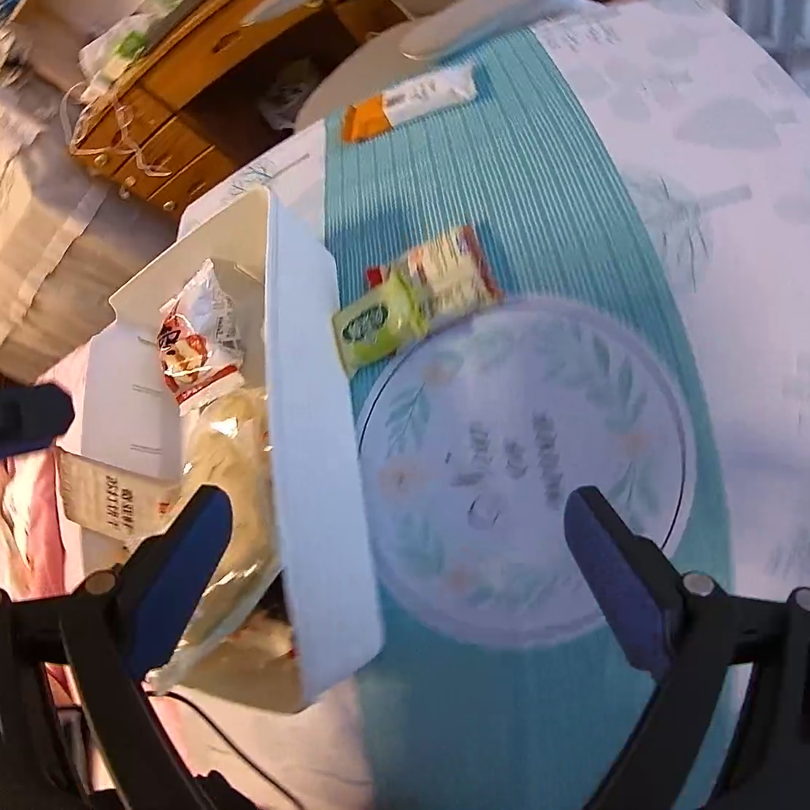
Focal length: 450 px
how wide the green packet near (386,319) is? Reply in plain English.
Looks like 40 mm.
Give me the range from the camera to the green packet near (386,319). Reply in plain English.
About 270 mm from the camera.
